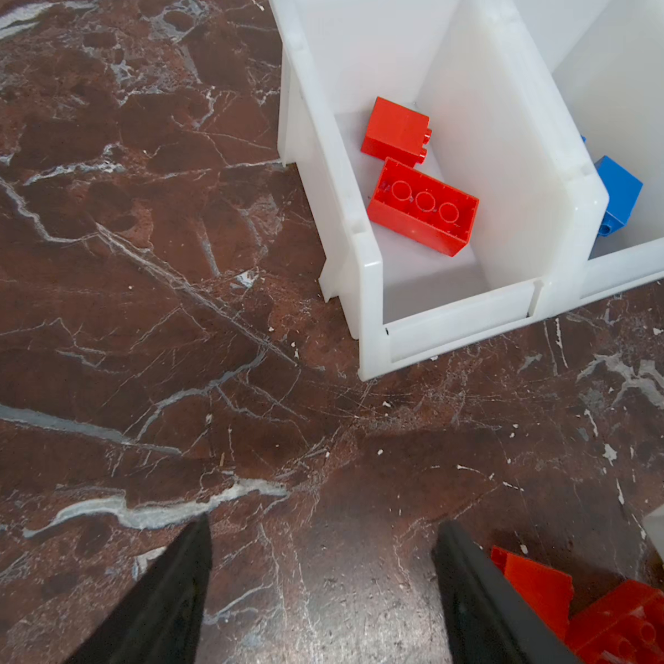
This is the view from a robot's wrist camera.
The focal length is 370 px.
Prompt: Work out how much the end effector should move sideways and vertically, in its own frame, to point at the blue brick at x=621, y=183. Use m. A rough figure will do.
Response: 0.20 meters to the right, 0.06 meters up

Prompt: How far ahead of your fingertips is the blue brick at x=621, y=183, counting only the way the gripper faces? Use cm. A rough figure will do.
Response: 20 centimeters

